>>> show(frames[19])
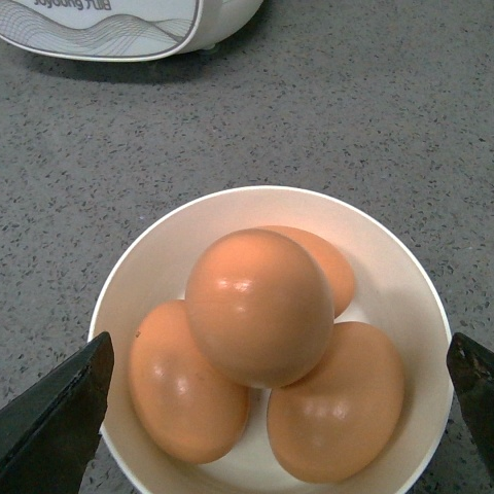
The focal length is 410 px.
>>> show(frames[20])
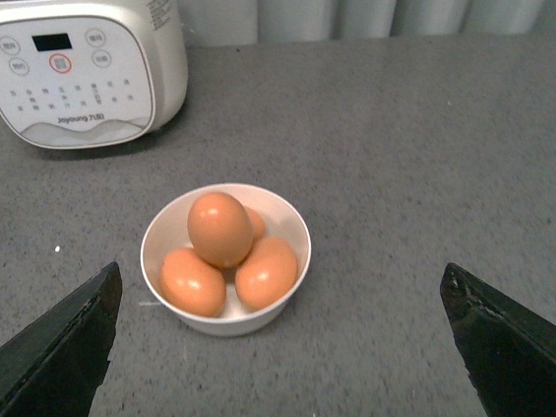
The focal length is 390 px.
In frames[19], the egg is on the right.
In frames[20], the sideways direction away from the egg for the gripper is right.
